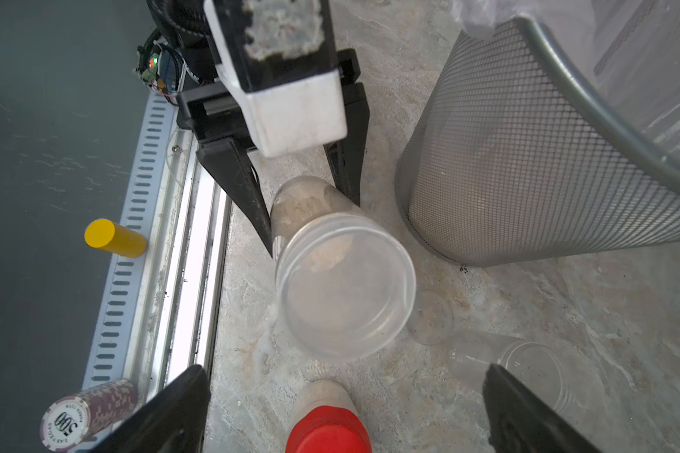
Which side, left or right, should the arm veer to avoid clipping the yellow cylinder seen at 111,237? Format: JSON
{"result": "right"}

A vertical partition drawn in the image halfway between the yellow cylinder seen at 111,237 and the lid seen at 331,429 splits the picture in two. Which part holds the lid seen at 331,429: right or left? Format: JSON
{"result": "right"}

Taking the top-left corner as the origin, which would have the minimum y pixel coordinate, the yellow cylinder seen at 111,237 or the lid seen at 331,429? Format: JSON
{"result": "the yellow cylinder"}

